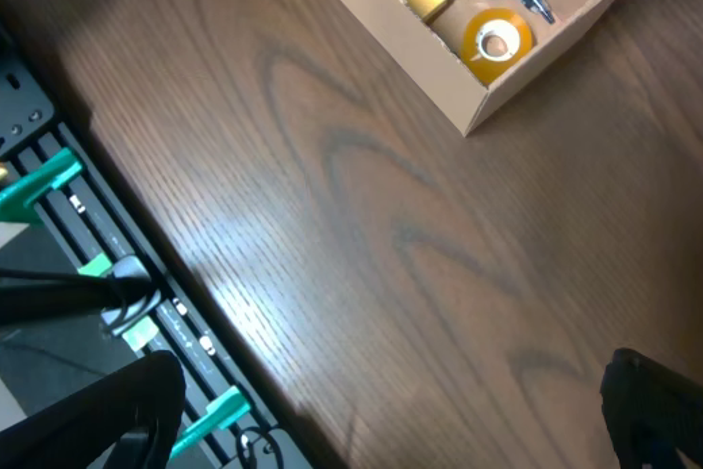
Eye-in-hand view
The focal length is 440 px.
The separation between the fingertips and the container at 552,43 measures 0.254 m.
